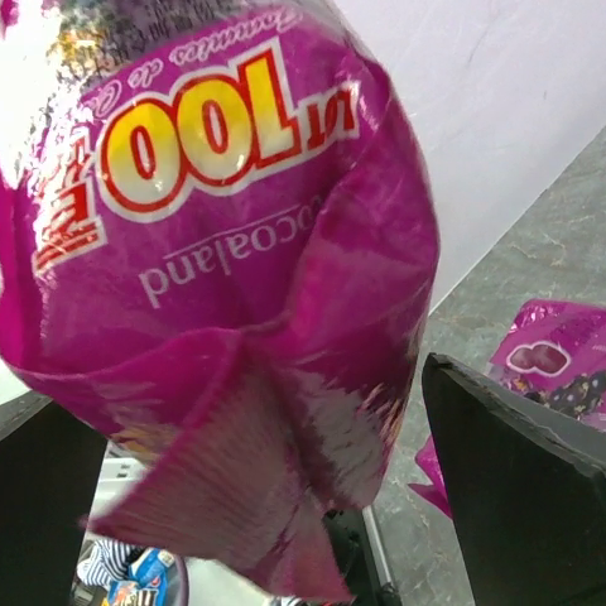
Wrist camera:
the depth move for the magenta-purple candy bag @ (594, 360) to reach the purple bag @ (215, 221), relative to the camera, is closer
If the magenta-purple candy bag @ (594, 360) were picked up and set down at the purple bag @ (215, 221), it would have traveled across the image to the left.
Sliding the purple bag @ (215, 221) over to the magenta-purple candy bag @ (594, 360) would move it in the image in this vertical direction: down.
